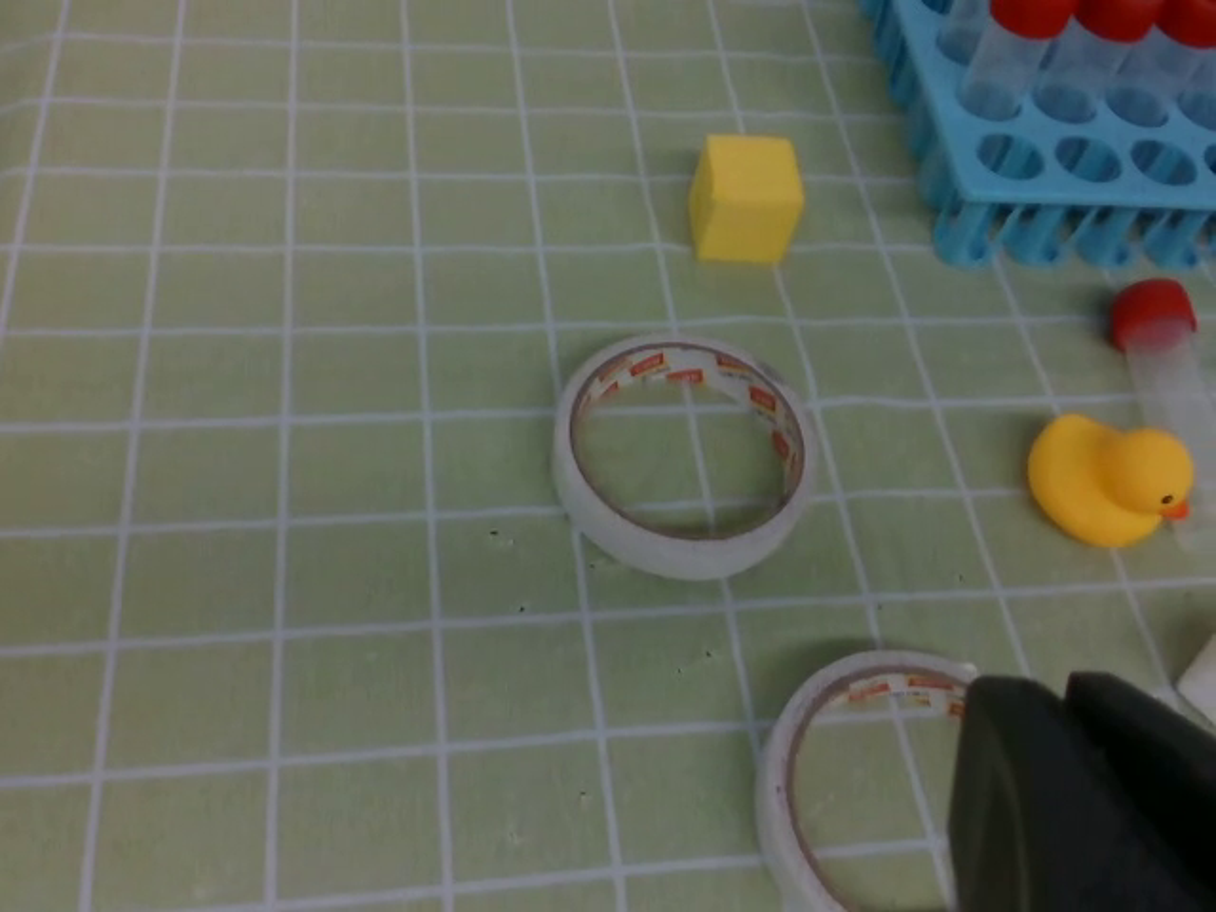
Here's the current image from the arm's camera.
Prompt: To put the red-capped test tube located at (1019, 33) at the image centre by sliding the object itself, should it move right or left?
Response: left

Prompt: If the red-capped test tube and the small yellow cube located at (745, 200) swapped places, would the red-capped test tube end up farther right in the picture?
Response: no

